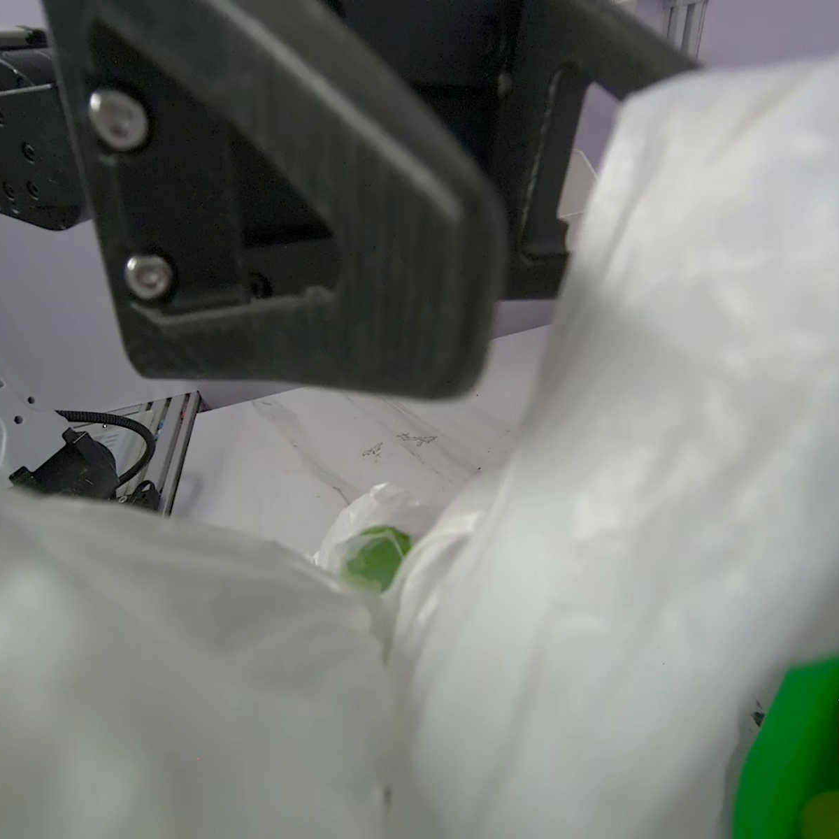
(1) Would someone who claims the green basket seen at (790, 770) lies left of the image centre be mistaken?
Solution: yes
(2) To centre the green pear seen at (837, 814) in view, should the wrist camera pan right or left?
Solution: right
(3) Which side edge, left or right, would the green pear seen at (837, 814) leave the frame through if it took the longest horizontal path out?
Solution: left
